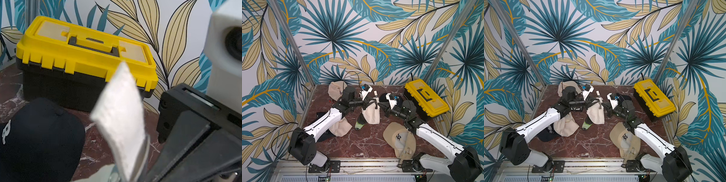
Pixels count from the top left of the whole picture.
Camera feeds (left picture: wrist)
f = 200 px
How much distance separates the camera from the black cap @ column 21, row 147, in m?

~0.339 metres

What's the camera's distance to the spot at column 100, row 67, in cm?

~48.8 centimetres

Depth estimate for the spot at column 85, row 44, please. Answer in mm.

~517 millimetres

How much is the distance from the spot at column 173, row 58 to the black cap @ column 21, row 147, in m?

~0.504 metres

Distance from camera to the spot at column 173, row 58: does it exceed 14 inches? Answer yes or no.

yes

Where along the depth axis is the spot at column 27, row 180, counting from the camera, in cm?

~35.1 centimetres

